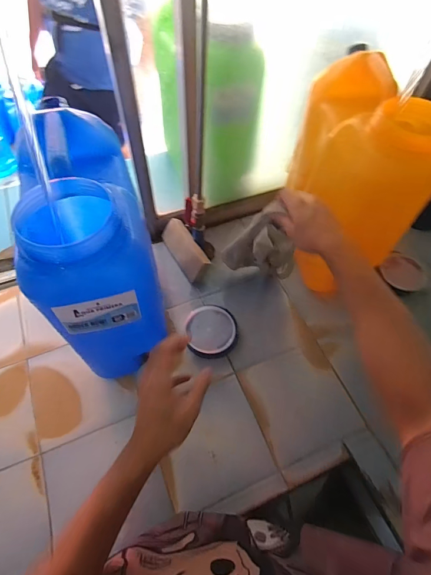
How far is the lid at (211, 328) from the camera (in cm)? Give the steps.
Edges: (211, 304), (211, 358)
True span ~ 12.0 cm
Span in pixels = 358 - 304 = 54 px
Focal length ~ 340 px
Depth = focal length * true span / span in pixels = 340 * 12.0 / 54 = 75.6 cm
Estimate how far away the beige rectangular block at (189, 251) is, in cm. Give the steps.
Edges: (166, 224), (204, 276)
True span ~ 16.3 cm
Span in pixels = sqrt((204 - 166)**2 + (276 - 224)**2) = 64 px
Depth = focal length * true span / span in pixels = 340 * 16.3 / 64 = 86.6 cm
